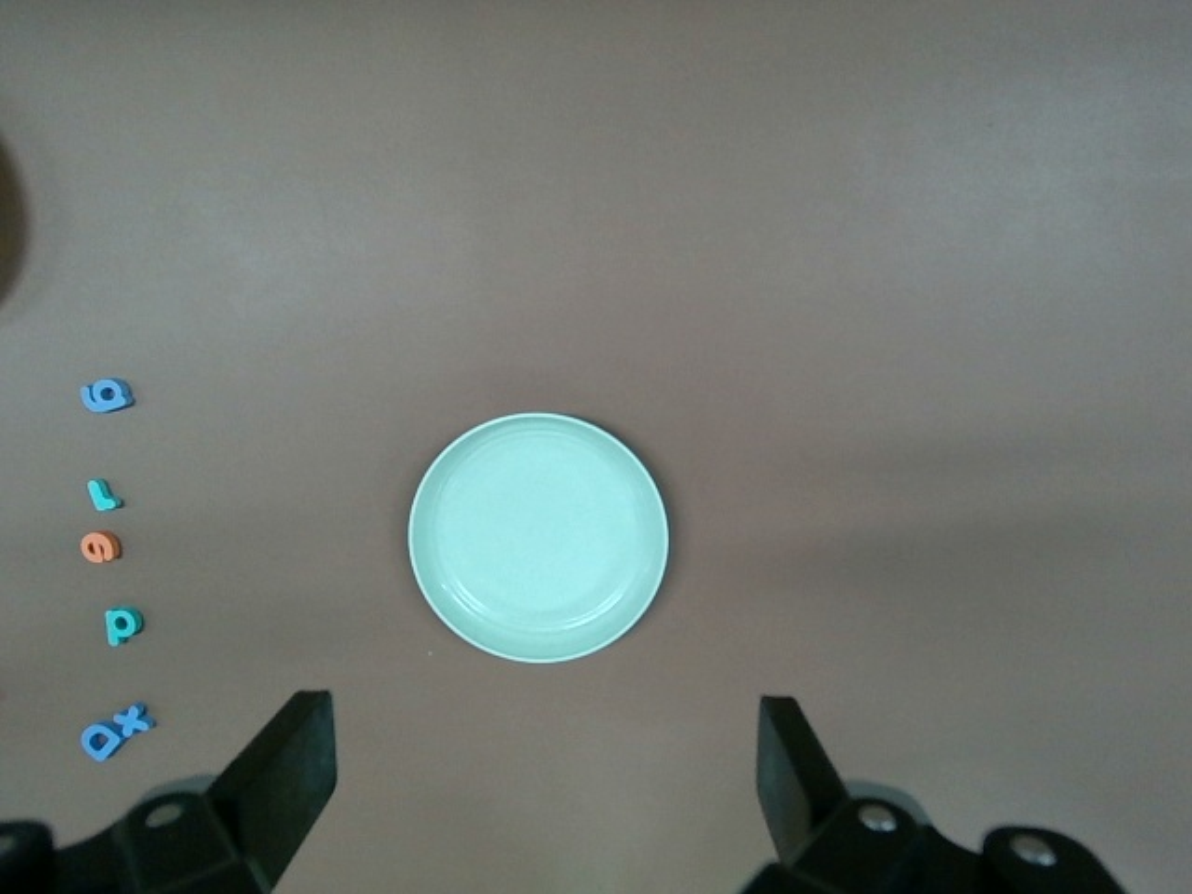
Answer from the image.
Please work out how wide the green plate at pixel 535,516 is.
about 19.9 cm
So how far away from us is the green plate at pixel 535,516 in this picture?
about 56.9 cm
